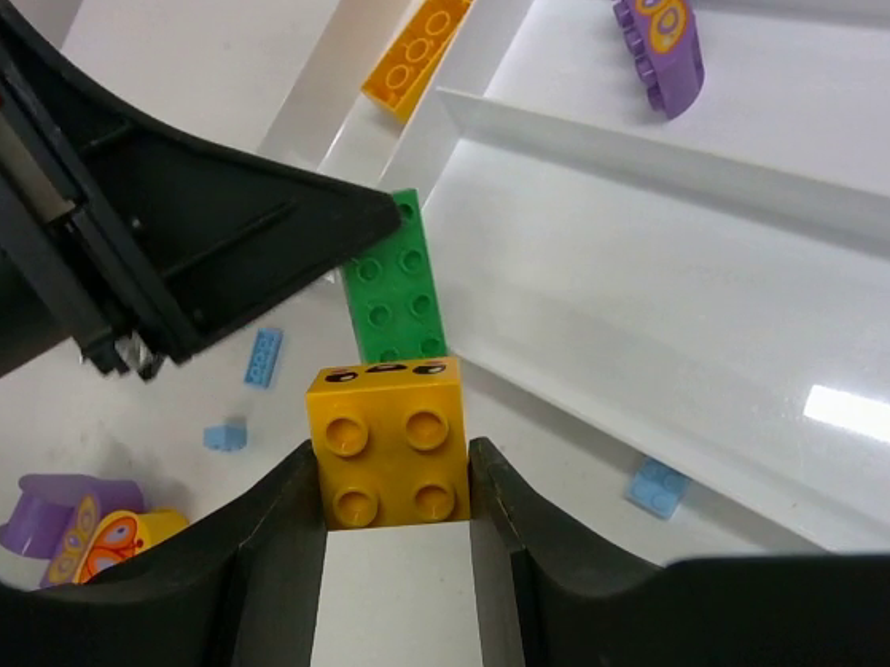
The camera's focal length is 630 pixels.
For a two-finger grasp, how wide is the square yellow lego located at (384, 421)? 3.1 centimetres
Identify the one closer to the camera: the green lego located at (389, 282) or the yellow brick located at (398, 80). The green lego
